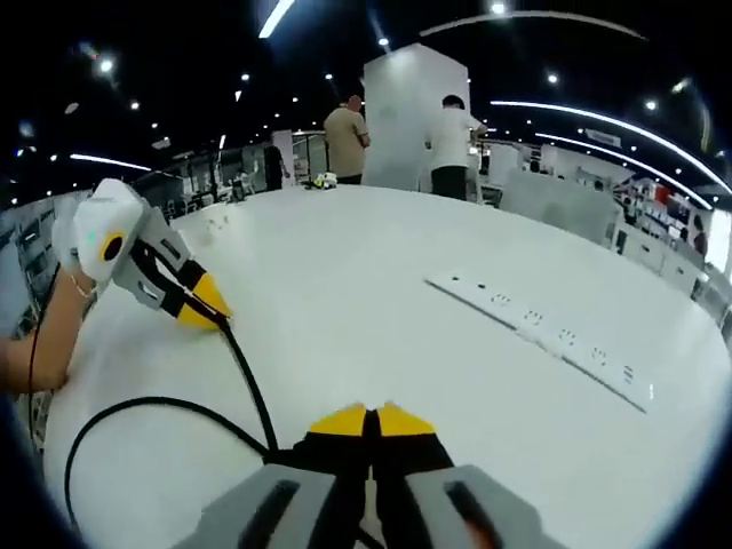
> If I'm looking through this camera, how far away is point x=530, y=270?
1. 662 millimetres 2. 308 millimetres 3. 3067 millimetres 4. 1425 millimetres
2
> What's the range from the camera to point x=541, y=239?
1. 864 millimetres 2. 3067 millimetres 3. 1627 millimetres 4. 458 millimetres
4
> depth of point x=368, y=384
1. 162 millimetres 2. 81 millimetres
1
> Hey, which is nearer the camera, point x=370, y=491 or point x=325, y=268?
1. point x=325, y=268 2. point x=370, y=491
2
> Quick one: depth of point x=370, y=327?
1. 526 millimetres 2. 140 millimetres 3. 217 millimetres 4. 338 millimetres
3
